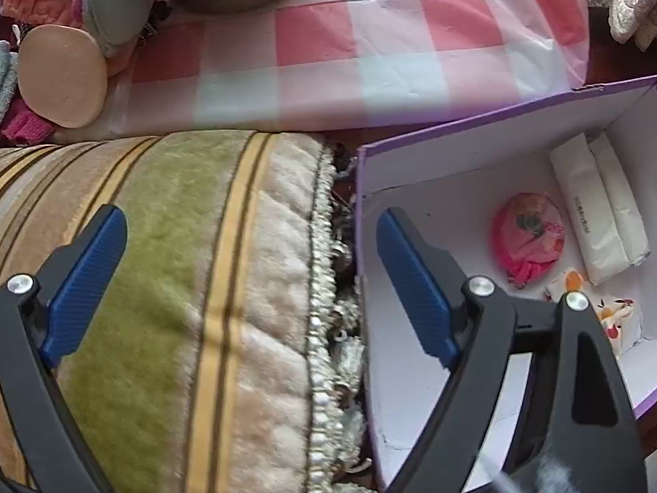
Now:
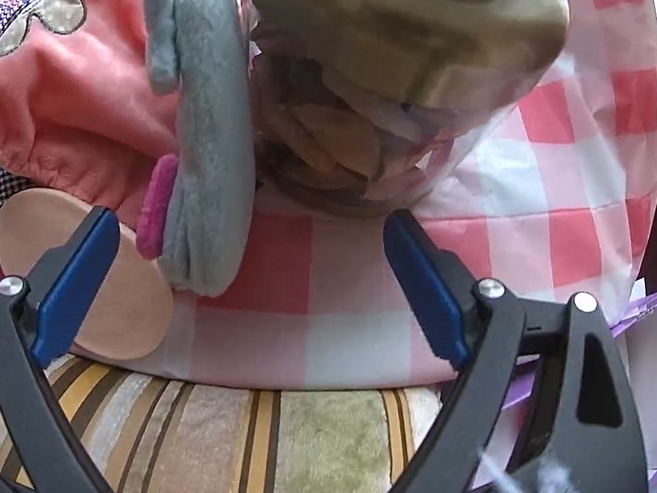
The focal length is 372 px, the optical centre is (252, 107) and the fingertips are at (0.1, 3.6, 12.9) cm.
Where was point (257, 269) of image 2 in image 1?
[166, 55]
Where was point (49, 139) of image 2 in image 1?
out of view
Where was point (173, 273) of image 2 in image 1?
[94, 35]
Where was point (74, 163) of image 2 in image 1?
[55, 7]
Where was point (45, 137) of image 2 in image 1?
out of view
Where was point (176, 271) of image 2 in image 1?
[94, 32]
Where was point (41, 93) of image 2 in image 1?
out of view
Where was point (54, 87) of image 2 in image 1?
out of view
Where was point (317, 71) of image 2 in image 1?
out of view
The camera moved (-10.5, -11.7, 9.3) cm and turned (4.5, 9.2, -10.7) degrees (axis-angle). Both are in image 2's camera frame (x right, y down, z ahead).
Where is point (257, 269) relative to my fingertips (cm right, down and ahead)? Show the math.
In image 1: (166, 55)
Lens distortion: small
Corrected for the turn = (166, 55) rotated by (-4.5, -9.2, 10.7) degrees = (111, 61)
Shift in y = 61 - 269 = -208 px
Pixels from centre = 61 - 107 = -46 px
Depth = (focal length · move down - pixels from centre · move ahead) / shift = (372 · (-11.7) - (-46) · 9.3) / (-208) = (-4352.4 - (-427.8)) / (-208) = -3924.6 / (-208) = 18.9 cm
Right of the camera ≈ 0.3 cm
Down from the camera ≈ 8.8 cm
From the fingertips = (right, down, depth) - fingertips = (0.3, 8.8, 18.9) - (0.1, 3.6, 12.9) = (0.2, 5.2, 6.0) cm
Would closing now pinch that exact spot? no
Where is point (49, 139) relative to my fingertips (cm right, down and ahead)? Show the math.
In image 1: out of view, so can't triangulate
Depth by eye ≈ 14.4 cm
Right of the camera ≈ -8.8 cm
Down from the camera ≈ 1.4 cm
From the fingertips = (right, down, depth) - fingertips = (-8.8, 1.4, 14.4) - (0.1, 3.6, 12.9) = (-8.9, -2.2, 1.5) cm
Would closing now pinch that exact spot? no
